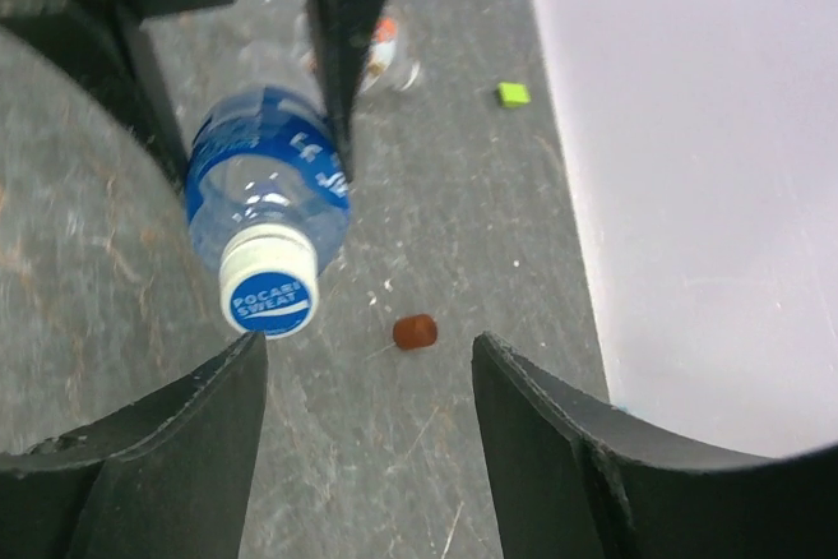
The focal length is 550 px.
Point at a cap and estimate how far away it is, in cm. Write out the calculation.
Location: (269, 295)
Edges: (269, 223), (269, 337)
Apparent size = 337 − 223 = 114 px
Actual size ≈ 3.6 cm
Depth = focal length × actual size ÷ apparent size = 550 × 3.6 ÷ 114 = 17.4 cm
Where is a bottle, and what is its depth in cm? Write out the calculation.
Location: (265, 189)
Edges: (186, 190), (346, 190)
Apparent size = 346 − 186 = 160 px
Actual size ≈ 5.8 cm
Depth = focal length × actual size ÷ apparent size = 550 × 5.8 ÷ 160 = 19.9 cm
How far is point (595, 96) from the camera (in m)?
0.770
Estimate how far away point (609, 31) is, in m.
0.758
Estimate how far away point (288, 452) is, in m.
0.406
